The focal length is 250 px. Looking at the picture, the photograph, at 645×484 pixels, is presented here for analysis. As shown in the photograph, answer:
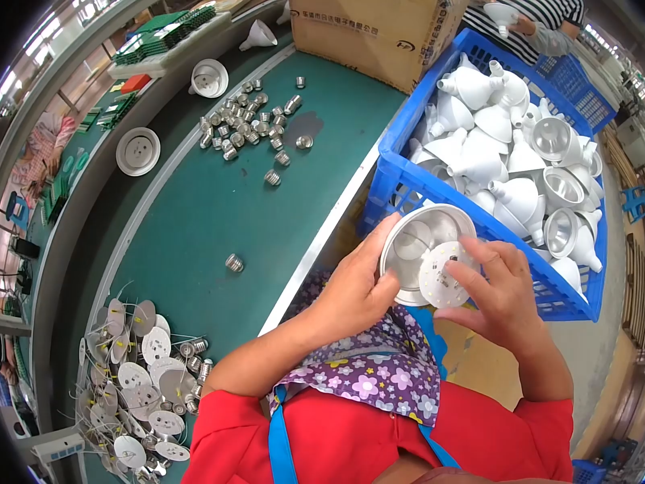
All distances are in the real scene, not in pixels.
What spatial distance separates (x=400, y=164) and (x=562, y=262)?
0.470m

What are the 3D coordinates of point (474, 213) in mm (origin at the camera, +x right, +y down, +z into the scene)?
(236, -47, 335)

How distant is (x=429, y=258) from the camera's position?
24.1 centimetres

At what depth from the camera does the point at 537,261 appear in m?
0.316

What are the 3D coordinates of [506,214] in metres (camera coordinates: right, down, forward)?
(0.399, -0.066, 0.430)

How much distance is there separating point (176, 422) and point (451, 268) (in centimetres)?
52.6

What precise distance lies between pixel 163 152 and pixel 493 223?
70.2cm

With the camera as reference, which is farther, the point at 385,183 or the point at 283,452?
the point at 385,183

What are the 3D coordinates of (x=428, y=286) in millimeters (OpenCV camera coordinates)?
(112, 47, 243)

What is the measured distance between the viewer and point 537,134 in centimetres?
39.0

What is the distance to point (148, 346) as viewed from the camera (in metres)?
0.339

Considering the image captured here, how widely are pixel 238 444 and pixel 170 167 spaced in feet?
1.756

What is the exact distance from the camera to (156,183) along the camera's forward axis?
457 mm

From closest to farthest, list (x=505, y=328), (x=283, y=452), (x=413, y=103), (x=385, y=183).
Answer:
(x=283, y=452) < (x=505, y=328) < (x=413, y=103) < (x=385, y=183)

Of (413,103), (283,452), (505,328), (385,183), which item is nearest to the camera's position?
(283,452)

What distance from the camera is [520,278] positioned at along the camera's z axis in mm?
178

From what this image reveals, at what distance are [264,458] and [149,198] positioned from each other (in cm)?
53.4

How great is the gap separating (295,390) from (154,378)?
27.2 cm

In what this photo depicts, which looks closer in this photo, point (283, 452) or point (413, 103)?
point (283, 452)

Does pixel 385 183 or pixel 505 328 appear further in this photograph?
pixel 385 183

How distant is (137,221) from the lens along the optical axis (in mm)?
439

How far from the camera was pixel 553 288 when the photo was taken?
0.322m

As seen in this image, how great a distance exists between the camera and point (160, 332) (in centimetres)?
35.3
